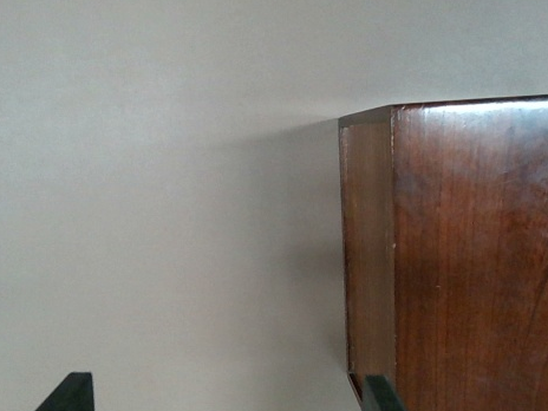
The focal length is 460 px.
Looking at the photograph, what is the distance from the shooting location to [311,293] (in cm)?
60.7

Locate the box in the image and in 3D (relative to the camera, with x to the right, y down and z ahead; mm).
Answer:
(501, 280), at (192, 64, 391)

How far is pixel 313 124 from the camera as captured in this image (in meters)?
0.579

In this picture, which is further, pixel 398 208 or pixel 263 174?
pixel 263 174

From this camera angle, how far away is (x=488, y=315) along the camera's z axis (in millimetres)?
395

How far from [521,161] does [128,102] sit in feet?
1.415

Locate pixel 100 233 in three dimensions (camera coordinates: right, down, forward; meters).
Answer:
(-0.223, 0.036, 0.580)

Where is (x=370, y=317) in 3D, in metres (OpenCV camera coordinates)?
(0.101, 0.118, 0.481)

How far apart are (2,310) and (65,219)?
0.501 feet

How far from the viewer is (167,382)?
611mm

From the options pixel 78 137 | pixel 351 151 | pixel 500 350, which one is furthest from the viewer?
pixel 78 137

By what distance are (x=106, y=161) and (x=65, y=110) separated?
7.8cm

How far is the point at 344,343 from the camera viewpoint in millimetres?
619

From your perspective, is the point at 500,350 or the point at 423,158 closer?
the point at 423,158

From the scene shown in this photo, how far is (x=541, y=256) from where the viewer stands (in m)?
0.390

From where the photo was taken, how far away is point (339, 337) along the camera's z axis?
2.026ft

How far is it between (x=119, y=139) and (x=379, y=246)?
1.126 ft

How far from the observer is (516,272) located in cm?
39.1
